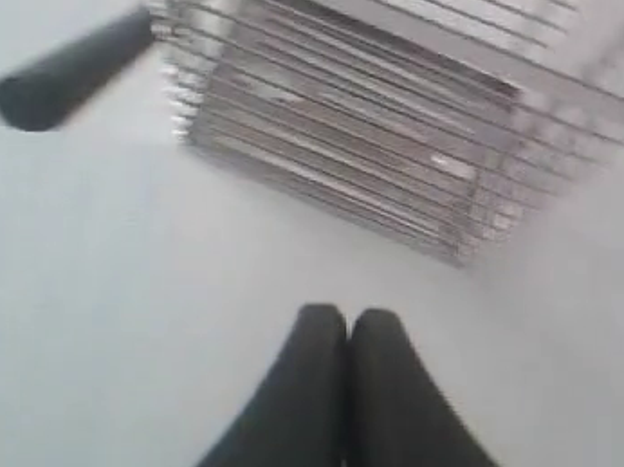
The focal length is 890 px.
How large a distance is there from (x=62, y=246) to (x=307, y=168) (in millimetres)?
121

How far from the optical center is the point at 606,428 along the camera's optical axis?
0.43 metres

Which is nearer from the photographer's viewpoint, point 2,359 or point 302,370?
point 302,370

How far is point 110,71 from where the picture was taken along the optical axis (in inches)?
11.85

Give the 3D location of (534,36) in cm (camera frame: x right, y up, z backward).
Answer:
(12.2, 10.8, -47.6)

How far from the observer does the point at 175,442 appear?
0.40 m

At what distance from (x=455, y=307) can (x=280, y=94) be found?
0.450 feet

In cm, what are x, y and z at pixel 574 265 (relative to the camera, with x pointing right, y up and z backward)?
(13.3, -1.6, -44.9)

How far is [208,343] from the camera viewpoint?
0.42 metres

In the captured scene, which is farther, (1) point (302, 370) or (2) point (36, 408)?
(2) point (36, 408)

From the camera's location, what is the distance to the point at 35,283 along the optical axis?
41.3cm

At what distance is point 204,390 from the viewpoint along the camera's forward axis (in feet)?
1.35

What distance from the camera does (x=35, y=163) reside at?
1.396ft

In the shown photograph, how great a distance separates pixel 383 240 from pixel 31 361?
169 mm

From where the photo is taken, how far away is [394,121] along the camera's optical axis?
45.3 centimetres

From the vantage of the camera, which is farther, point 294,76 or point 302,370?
point 294,76

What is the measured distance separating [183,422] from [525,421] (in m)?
0.16

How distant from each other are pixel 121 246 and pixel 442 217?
6.15 inches

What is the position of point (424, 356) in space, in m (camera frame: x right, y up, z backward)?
(0.054, -0.058, -0.427)

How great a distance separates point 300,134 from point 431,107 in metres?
0.07

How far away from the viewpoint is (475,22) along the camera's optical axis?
0.47 m
